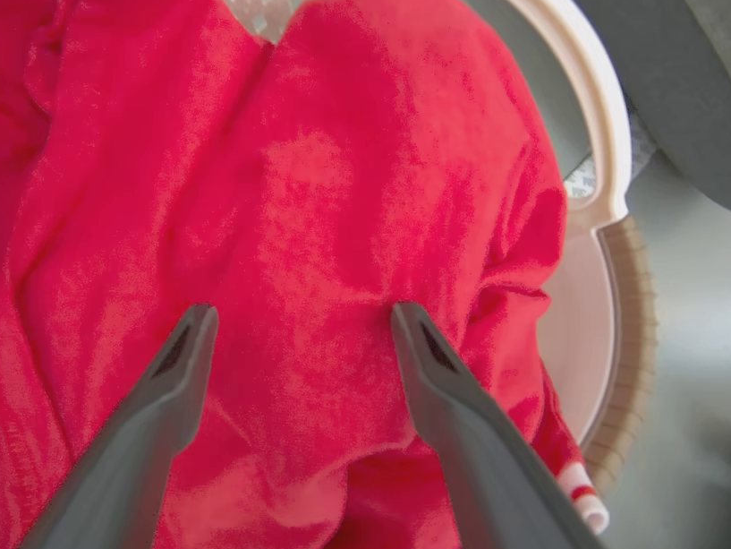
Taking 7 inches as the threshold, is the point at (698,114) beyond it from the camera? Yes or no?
Yes.
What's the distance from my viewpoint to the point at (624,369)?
14.5 centimetres.
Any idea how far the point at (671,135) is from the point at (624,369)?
28.3 centimetres.
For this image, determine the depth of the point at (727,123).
31.4 centimetres.
